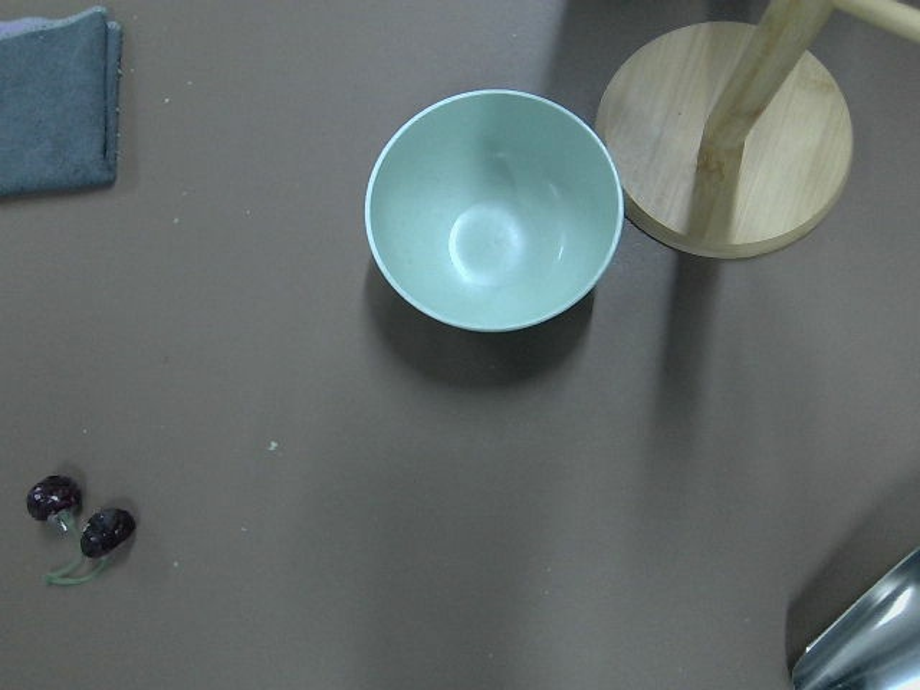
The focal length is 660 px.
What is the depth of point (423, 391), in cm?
38.3
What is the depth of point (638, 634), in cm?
34.9
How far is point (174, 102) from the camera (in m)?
0.434
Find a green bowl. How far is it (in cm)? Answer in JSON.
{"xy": [493, 204], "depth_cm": 39.3}
